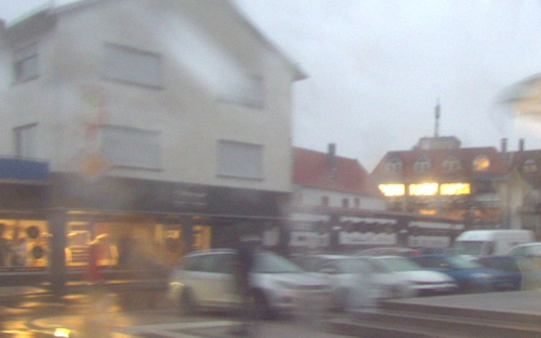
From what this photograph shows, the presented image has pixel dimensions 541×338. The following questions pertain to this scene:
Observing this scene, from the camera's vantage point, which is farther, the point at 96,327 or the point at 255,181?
the point at 255,181

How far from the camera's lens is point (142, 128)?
24.9m

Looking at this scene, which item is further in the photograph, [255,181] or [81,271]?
[255,181]

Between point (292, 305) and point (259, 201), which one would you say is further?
point (259, 201)

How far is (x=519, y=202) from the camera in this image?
7214 centimetres

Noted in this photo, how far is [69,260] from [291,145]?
11132 mm

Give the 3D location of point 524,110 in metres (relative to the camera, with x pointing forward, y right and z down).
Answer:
(10.16, 4.57, -1.04)

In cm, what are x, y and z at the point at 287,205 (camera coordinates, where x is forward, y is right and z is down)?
(2834, 92, 172)

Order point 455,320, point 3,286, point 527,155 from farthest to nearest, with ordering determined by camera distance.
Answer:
point 527,155, point 3,286, point 455,320

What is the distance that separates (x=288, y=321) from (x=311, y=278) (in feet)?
3.56

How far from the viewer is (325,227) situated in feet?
119

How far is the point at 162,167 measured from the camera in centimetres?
2515

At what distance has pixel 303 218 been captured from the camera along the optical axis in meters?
35.1

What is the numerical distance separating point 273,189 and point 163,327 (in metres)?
18.2

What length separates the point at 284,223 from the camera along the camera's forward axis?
92.5ft

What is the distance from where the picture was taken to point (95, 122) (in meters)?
23.9

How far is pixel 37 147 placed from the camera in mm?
24026

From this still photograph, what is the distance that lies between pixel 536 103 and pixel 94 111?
18.4m

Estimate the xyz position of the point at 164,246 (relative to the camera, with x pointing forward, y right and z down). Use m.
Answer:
(26.85, -4.67, 3.42)

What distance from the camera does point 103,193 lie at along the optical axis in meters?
23.7

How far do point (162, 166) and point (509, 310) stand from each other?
18977 mm

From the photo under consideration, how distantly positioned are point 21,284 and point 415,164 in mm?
60105

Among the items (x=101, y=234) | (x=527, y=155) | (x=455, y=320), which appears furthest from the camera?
(x=527, y=155)
